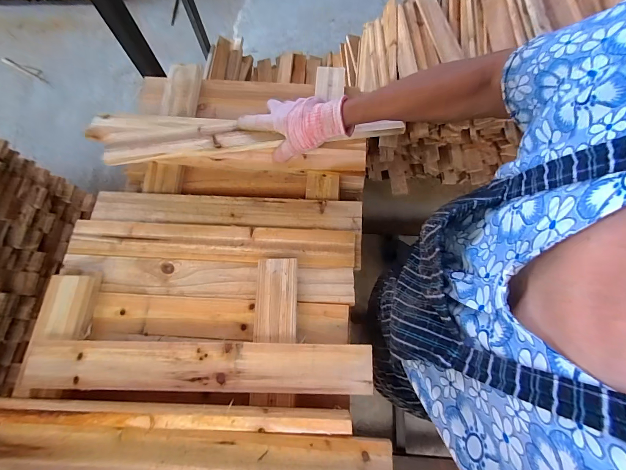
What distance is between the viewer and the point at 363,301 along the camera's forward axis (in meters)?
1.31

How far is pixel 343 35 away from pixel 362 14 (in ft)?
0.50

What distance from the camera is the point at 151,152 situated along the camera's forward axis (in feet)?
1.61

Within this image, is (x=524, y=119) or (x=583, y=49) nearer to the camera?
(x=583, y=49)

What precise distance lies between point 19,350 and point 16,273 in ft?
0.83

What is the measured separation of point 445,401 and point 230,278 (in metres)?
0.35

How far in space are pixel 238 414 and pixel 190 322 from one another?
172mm

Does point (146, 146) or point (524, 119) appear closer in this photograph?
point (524, 119)

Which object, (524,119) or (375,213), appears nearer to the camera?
(524,119)

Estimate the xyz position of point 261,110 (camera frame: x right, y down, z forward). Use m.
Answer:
(-0.114, -0.275, 0.659)

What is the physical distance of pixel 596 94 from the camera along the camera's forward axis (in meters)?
0.21

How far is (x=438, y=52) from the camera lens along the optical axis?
0.99m

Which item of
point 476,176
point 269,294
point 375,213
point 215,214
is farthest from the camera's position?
point 375,213

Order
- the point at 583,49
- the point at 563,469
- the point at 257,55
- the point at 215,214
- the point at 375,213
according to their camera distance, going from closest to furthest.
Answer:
1. the point at 563,469
2. the point at 583,49
3. the point at 215,214
4. the point at 375,213
5. the point at 257,55

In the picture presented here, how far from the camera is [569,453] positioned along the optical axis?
0.545 ft

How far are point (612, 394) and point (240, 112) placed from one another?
69.1 cm

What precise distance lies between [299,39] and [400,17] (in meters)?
0.97

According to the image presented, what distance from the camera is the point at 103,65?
1753 mm

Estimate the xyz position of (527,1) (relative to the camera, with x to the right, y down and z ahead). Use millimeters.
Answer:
(609, -663, 850)

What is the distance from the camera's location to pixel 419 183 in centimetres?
142.3

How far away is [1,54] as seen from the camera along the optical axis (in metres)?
1.73

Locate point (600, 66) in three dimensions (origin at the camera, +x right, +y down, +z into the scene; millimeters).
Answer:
(205, -120, 213)

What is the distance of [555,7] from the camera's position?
0.82 metres
